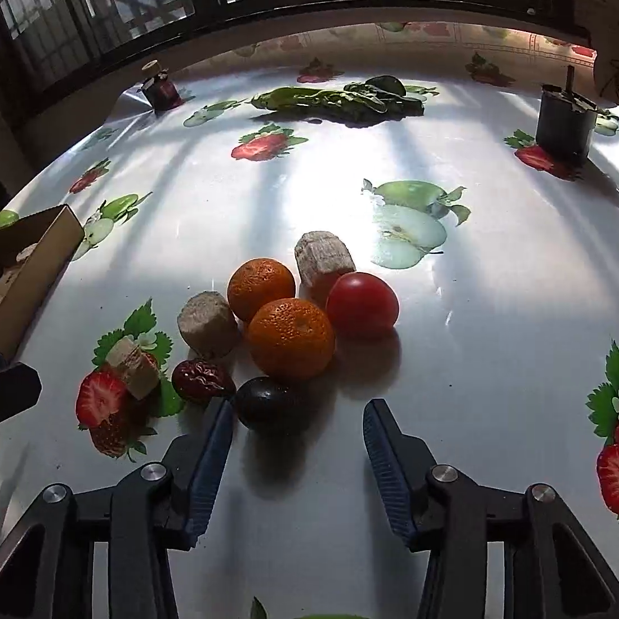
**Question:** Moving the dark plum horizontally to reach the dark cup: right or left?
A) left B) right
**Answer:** B

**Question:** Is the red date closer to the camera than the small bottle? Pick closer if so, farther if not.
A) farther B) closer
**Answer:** B

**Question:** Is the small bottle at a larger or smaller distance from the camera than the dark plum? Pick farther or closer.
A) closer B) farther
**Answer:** B

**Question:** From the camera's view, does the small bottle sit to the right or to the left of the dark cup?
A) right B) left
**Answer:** B

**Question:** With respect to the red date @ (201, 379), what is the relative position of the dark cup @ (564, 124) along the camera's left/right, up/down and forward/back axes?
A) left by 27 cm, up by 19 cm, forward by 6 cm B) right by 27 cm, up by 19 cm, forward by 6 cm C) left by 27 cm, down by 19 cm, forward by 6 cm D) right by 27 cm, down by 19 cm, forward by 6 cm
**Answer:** B

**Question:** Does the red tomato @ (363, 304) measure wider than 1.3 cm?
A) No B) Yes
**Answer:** B

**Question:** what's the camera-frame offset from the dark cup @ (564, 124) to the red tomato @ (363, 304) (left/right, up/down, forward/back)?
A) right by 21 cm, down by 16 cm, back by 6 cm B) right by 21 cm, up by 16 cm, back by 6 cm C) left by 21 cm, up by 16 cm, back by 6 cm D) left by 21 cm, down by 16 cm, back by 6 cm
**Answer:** D

